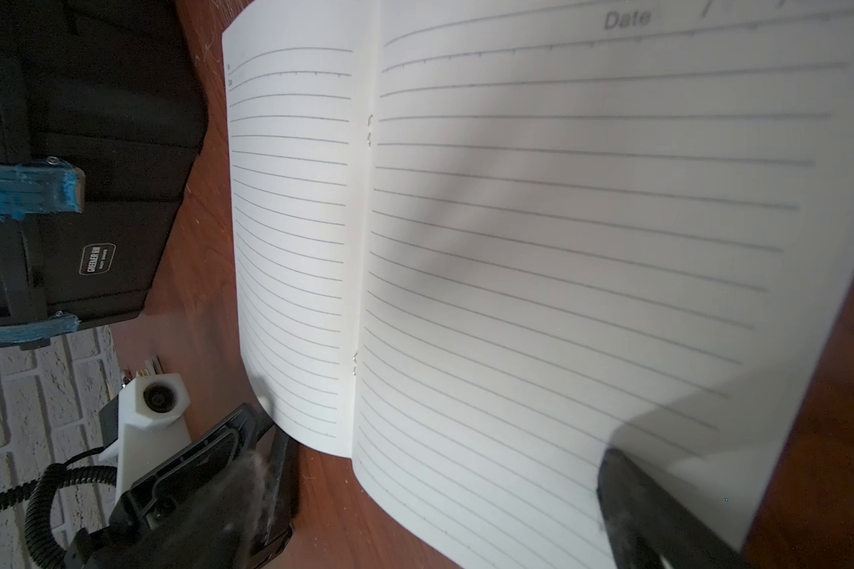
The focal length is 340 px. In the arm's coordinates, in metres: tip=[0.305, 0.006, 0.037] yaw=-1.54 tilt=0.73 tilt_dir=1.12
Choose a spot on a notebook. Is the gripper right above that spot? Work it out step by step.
Notebook: pixel (559, 193)
Where the gripper would land: (486, 425)
Gap right in the picture ≈ 0.020 m
Gap up in the picture ≈ 0.072 m
Picture right, in the arm's axes = (cos(yaw), sin(yaw)) = (cos(-1.54), sin(-1.54)) = (0.031, -1.000)
Picture up, in the arm's axes = (-sin(yaw), cos(yaw)) = (1.000, 0.031)
Move = gap right * picture right + gap up * picture up = 0.020 * (0.031, -1.000) + 0.072 * (1.000, 0.031) = (0.073, -0.018) m
Target = tip + move = (0.305, 0.006) + (0.073, -0.018) = (0.378, -0.012) m
Length of the move = sqrt(0.073^2 + (-0.018)^2) = 0.075 m
Lined up (within 0.02 m)? 0.075 >= 0.02, so no
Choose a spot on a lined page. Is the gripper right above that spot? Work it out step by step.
Lined page: pixel (300, 43)
Where the gripper would land: (486, 425)
Gap right in the picture ≈ -0.095 m
Gap up in the picture ≈ 0.139 m
Picture right, in the arm's axes = (cos(yaw), sin(yaw)) = (cos(-1.54), sin(-1.54)) = (0.031, -1.000)
Picture up, in the arm's axes = (-sin(yaw), cos(yaw)) = (1.000, 0.031)
Move = gap right * picture right + gap up * picture up = -0.095 * (0.031, -1.000) + 0.139 * (1.000, 0.031) = (0.136, 0.099) m
Target = tip + move = (0.305, 0.006) + (0.136, 0.099) = (0.441, 0.105) m
Length of the move = sqrt(0.136^2 + 0.099^2) = 0.168 m
Lined up (within 0.02 m)? 0.168 >= 0.02, so no
